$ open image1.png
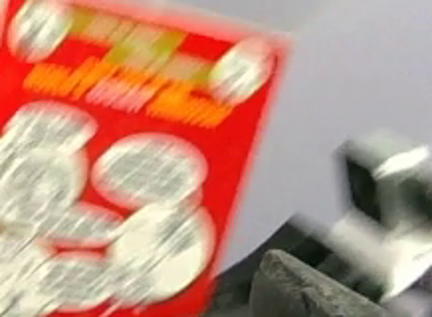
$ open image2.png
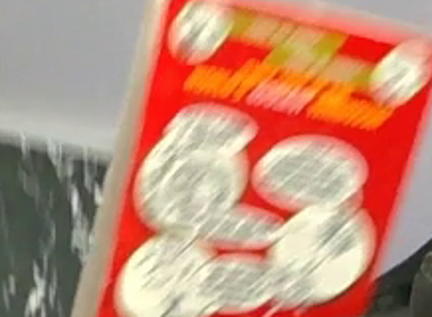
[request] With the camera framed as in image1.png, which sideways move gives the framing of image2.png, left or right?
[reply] left
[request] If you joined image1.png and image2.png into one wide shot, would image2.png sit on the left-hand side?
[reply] yes
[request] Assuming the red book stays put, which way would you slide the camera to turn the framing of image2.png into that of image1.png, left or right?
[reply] right
